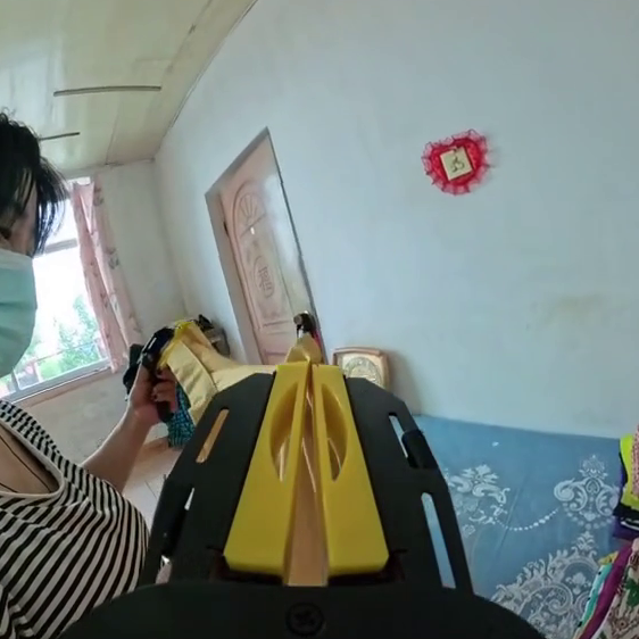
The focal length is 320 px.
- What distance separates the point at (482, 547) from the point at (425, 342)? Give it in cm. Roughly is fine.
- 104 centimetres.
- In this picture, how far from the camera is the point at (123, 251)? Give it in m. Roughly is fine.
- 3.34 metres.
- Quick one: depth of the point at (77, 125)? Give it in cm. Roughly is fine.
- 239 centimetres.
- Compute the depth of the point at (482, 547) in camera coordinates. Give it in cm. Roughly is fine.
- 72 centimetres.
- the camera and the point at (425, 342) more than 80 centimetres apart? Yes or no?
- Yes.
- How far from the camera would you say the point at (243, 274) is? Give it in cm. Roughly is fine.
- 285 centimetres.
